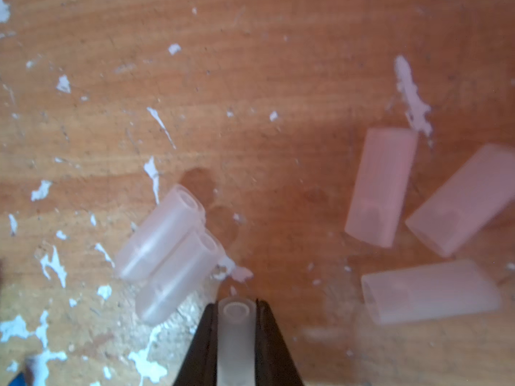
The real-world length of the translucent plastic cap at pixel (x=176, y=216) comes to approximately 4 centimetres.
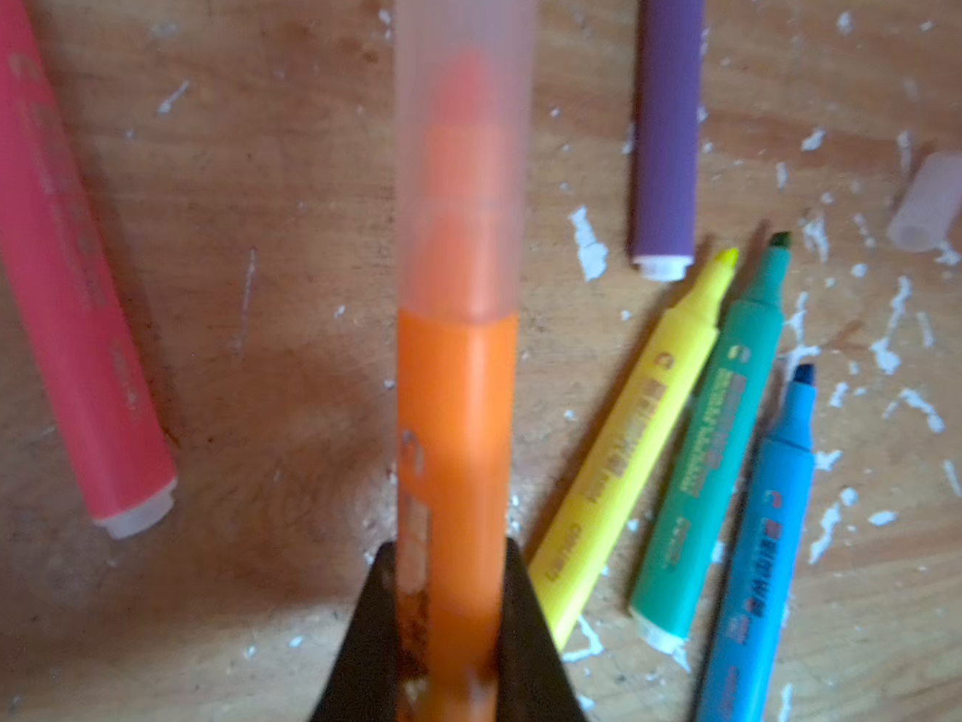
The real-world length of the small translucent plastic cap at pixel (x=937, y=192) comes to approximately 4 centimetres.
